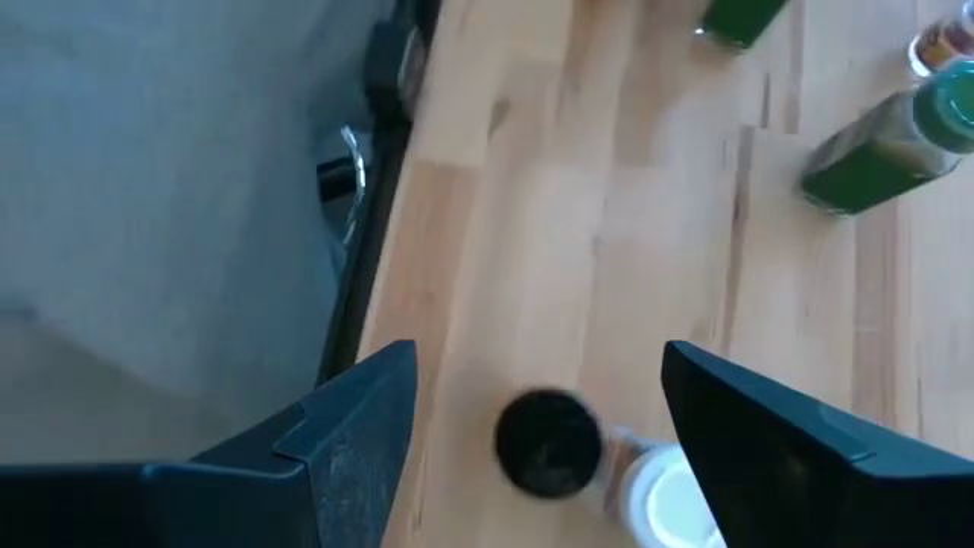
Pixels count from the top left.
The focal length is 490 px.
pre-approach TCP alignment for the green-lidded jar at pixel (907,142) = 20.6 cm right, 3.1 cm up
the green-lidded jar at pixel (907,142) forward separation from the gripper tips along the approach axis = 17.0 cm
